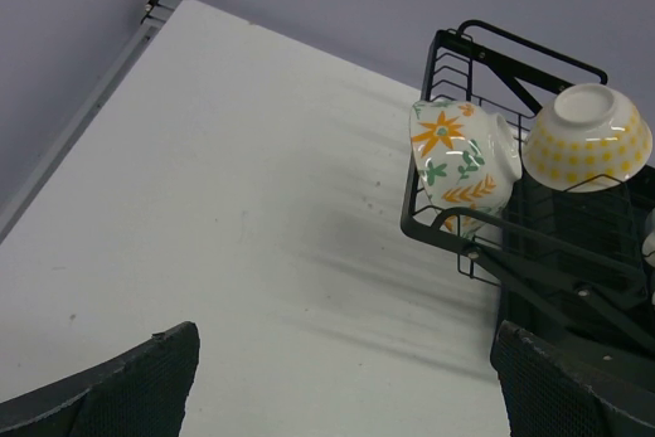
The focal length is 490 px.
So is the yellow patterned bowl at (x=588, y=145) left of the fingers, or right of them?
right
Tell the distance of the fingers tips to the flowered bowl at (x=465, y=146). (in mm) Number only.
243
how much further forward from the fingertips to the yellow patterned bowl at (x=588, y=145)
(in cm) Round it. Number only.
30
